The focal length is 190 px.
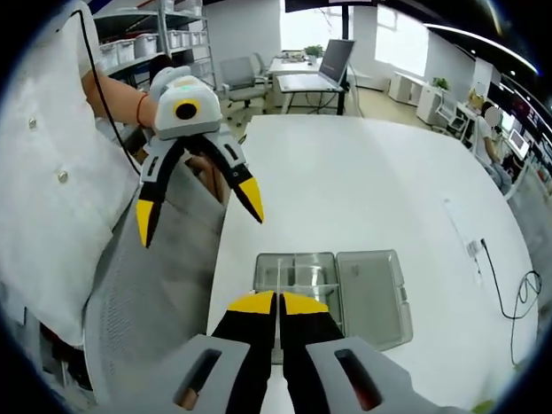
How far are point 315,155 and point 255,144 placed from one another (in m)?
0.191

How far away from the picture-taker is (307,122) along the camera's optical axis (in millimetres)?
654

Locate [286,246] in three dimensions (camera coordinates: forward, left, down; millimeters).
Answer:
(333, -19, 70)

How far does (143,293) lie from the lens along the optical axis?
194 mm

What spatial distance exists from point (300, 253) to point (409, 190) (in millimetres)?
367

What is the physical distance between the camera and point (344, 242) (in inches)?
12.93

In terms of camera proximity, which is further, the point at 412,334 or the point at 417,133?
the point at 417,133

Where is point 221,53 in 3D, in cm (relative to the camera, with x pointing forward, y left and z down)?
(282.9, 116.7, -323.0)

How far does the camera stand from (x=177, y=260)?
271mm

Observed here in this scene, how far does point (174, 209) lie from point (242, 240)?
0.137 metres

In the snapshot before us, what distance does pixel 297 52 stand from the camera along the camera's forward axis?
2482mm

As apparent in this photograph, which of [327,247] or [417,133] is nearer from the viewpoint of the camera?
[327,247]

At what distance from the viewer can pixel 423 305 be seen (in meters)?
0.224

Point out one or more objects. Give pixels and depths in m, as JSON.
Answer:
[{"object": "box", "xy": [330, 292], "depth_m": 0.255}]

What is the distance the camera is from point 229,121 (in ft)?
7.675

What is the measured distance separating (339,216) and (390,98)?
16.059ft

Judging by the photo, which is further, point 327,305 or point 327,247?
point 327,247

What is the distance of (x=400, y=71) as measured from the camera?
10.099 ft
